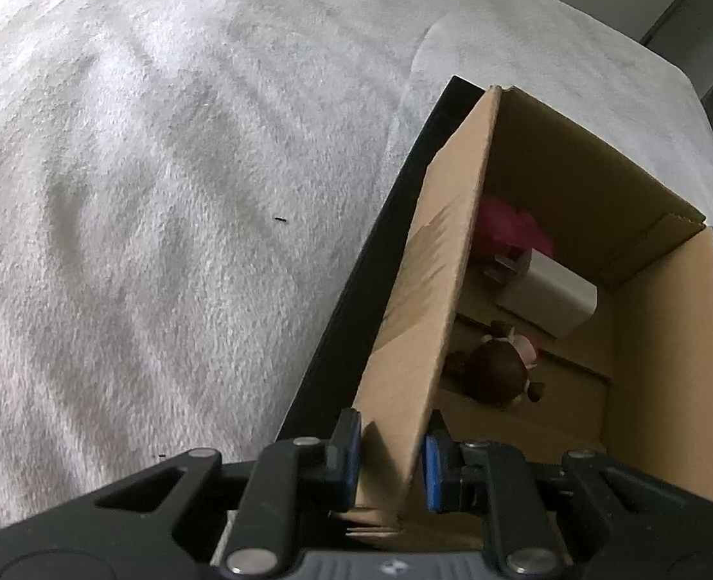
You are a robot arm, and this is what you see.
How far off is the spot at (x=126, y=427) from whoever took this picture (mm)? About 186 mm.
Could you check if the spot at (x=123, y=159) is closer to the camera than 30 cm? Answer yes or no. Yes.
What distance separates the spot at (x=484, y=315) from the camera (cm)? About 24 cm.
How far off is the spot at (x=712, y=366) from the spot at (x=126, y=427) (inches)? About 11 in.
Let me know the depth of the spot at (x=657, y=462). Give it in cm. About 19 cm.
